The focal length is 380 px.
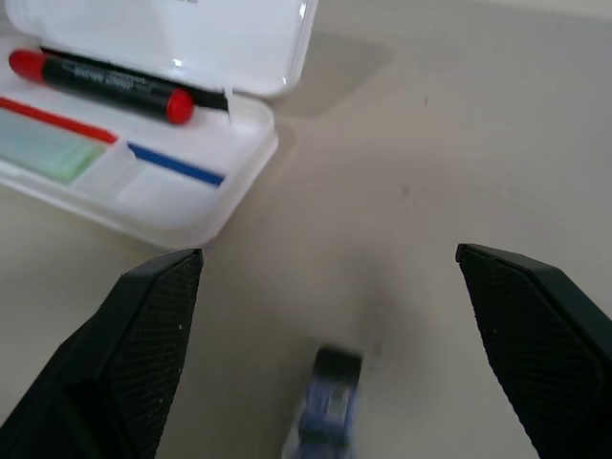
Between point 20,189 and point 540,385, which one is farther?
point 20,189

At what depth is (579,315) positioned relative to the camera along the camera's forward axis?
6.4 cm

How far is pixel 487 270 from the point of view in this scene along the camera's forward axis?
0.090 meters

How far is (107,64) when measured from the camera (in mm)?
224

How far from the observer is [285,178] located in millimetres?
193

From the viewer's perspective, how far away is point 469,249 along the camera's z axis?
100mm

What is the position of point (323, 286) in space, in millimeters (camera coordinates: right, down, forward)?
(9, 23, 153)

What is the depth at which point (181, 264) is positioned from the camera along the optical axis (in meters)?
0.088

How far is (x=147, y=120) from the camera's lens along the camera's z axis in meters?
0.216

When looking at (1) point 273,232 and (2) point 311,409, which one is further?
(1) point 273,232

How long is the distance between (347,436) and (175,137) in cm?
17.2

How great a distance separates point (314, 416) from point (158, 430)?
2.08 inches

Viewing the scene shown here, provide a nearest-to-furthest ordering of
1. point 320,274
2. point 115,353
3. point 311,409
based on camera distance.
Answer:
point 115,353, point 311,409, point 320,274

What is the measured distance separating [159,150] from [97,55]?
8.3 centimetres

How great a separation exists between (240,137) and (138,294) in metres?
0.154

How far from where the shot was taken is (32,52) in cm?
23.9

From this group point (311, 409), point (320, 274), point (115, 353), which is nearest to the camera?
point (115, 353)

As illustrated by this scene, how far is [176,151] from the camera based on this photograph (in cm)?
20.2

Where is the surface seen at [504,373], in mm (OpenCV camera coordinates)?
(43, 31, 80)

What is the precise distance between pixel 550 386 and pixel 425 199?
0.125 m

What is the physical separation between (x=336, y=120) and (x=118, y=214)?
12.7 centimetres

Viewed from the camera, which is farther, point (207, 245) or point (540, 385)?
point (207, 245)

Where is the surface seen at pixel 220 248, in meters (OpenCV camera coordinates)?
(-0.036, 0.008, 0.167)
